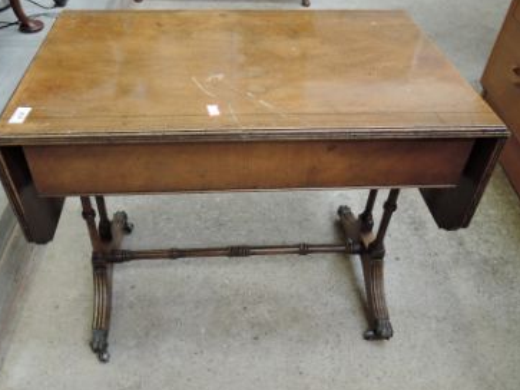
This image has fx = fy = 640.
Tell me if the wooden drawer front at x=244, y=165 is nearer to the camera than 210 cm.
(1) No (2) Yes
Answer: 2
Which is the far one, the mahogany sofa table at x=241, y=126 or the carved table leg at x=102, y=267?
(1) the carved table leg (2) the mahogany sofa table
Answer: 1
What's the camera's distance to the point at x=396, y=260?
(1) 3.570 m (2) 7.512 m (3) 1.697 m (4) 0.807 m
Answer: 3
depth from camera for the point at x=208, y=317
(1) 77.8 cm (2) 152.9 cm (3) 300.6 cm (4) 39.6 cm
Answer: 2
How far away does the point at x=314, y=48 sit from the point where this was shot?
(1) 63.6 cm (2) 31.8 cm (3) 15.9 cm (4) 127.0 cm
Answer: 4
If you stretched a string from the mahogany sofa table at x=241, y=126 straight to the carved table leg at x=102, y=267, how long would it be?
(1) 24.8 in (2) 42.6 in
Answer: 1
